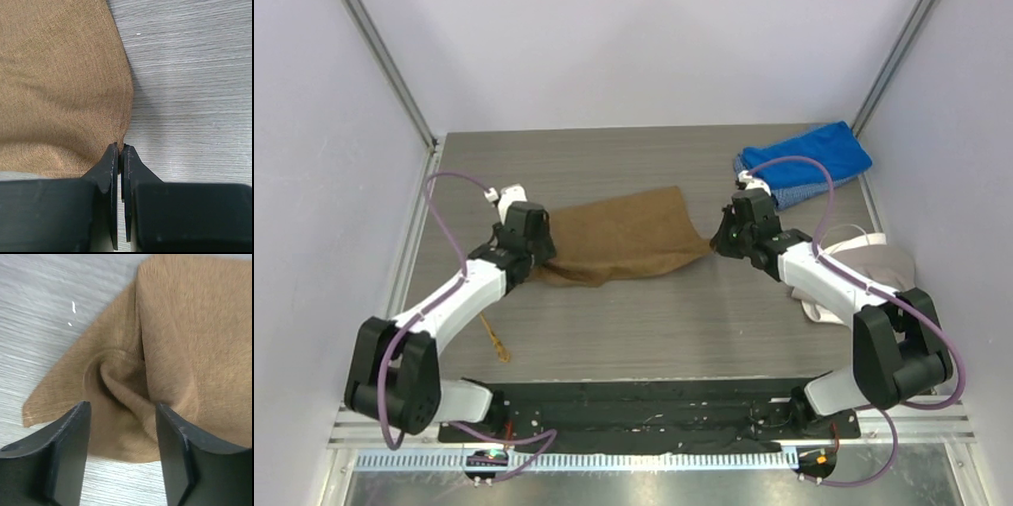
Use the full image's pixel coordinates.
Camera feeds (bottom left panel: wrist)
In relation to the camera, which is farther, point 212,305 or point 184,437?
point 212,305

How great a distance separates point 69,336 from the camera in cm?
22.4

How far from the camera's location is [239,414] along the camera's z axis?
24.1 centimetres

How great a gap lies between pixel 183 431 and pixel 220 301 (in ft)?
0.648

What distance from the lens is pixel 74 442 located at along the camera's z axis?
0.100 meters

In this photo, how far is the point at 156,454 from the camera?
9.07 inches

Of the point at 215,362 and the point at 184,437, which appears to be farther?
the point at 215,362

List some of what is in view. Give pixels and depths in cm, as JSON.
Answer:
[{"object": "napkin", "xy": [210, 354], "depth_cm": 23.8}]

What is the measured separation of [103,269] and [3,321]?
0.114m

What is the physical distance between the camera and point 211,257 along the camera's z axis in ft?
0.770

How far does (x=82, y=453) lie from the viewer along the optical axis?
0.119 metres

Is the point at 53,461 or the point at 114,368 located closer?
the point at 53,461

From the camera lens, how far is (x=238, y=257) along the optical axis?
0.781 ft

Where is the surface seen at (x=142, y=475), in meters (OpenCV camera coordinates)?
(0.019, 0.106, 0.238)

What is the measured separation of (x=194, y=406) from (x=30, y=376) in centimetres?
17.5

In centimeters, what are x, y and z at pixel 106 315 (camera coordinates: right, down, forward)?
(-2.0, -6.7, 22.5)

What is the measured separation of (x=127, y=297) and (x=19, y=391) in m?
0.148

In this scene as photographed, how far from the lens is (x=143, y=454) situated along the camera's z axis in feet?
0.752
